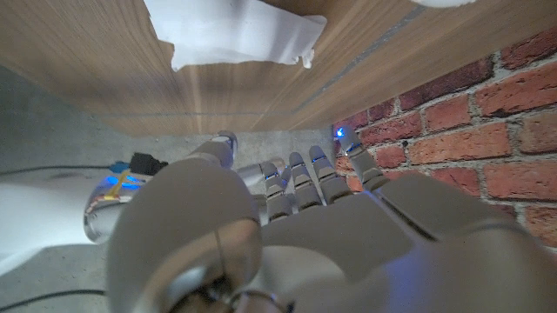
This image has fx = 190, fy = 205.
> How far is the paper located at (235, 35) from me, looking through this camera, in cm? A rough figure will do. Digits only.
23
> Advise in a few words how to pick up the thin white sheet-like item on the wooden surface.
Pinch gently to avoid tearing.
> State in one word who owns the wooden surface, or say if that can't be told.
Unknown
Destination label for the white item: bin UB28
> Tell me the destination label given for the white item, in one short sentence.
The white item should go to bin UB28.
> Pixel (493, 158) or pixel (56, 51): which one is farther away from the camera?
pixel (493, 158)
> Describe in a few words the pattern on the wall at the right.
Red bricks with pale mortar lines.
